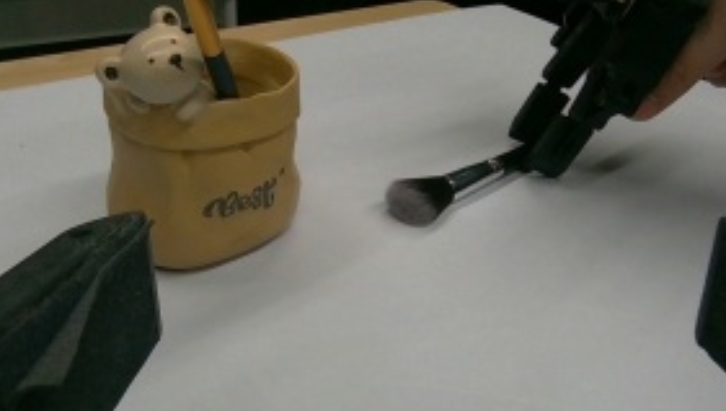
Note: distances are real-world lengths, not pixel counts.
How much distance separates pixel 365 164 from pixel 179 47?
160 millimetres

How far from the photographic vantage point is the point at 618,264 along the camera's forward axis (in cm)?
28.1

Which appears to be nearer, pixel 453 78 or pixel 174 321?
pixel 174 321

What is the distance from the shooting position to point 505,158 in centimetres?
33.4

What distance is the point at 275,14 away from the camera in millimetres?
2200

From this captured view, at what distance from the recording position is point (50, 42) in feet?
5.061

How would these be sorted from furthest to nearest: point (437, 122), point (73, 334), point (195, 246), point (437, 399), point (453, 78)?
point (453, 78) → point (437, 122) → point (195, 246) → point (437, 399) → point (73, 334)

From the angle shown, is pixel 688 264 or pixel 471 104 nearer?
pixel 688 264

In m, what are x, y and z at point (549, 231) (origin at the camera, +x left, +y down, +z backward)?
(-0.099, 0.014, -0.298)

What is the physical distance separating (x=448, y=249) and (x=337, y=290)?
0.210ft

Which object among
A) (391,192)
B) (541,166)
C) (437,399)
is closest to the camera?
(437,399)

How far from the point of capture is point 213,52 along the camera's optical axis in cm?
18.6

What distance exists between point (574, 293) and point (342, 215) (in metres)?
0.119

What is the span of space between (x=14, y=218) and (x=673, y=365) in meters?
0.298

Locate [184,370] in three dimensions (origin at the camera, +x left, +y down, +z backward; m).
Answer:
(0.064, 0.060, -0.202)

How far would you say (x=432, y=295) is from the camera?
0.248 m

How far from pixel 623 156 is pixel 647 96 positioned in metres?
0.092

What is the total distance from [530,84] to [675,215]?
7.38 inches

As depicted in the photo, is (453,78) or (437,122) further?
(453,78)

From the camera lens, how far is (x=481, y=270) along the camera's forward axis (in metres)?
0.267

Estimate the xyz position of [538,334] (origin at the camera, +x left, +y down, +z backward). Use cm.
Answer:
(-7.4, 5.5, -23.6)

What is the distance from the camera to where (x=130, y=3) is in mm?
1627

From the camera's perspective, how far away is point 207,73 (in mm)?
199
